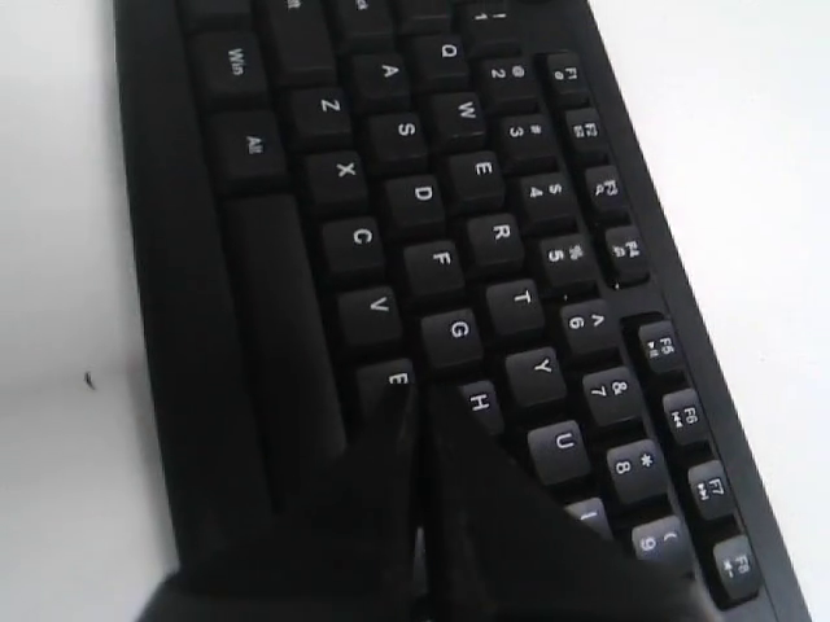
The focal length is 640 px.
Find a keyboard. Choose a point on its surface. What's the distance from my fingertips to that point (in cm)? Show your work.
Where the fingertips would meet: pixel (422, 464), depth ≈ 12.0 cm
Keyboard: pixel (387, 191), depth ≈ 16.7 cm
Ahead = object depth − fingertip depth = 16.7 − 12.0 = 4.7 cm
Right of the fingertips ≈ -0.9 cm
Down from the fingertips ≈ -5.8 cm
Total distance = √(ahead² + right² + down²) = √(4.7² + (-0.9)² + (-5.8)²) = 7.5 cm
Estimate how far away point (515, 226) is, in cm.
17.5
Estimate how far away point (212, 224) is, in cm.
15.8
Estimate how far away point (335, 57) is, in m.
0.18
